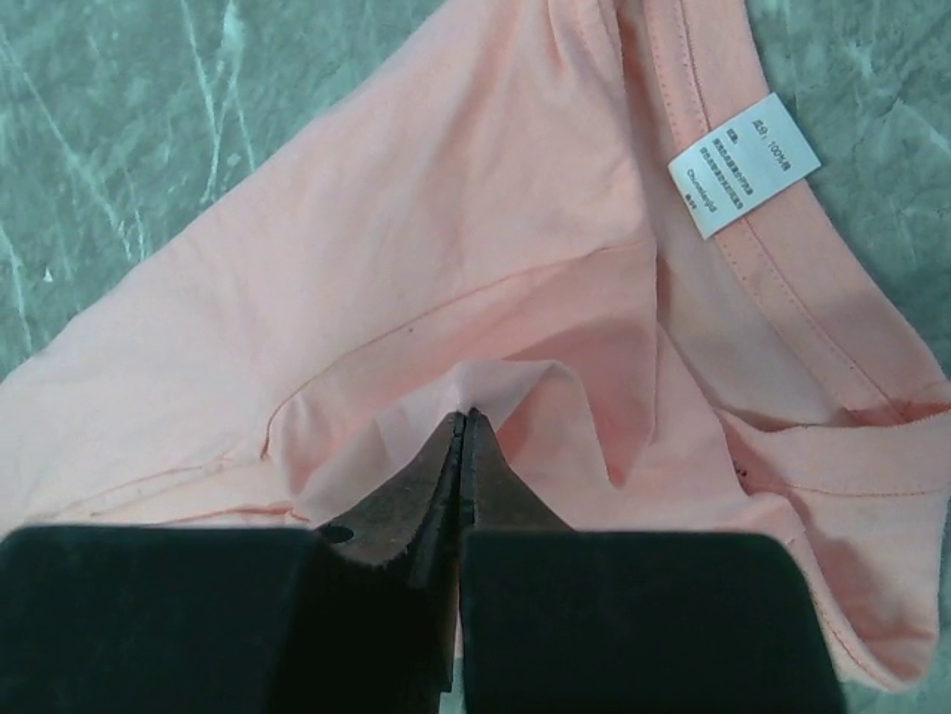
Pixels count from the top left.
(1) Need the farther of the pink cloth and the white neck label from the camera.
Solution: The pink cloth.
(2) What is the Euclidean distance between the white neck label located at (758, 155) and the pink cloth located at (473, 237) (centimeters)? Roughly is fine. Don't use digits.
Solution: Ten centimetres.
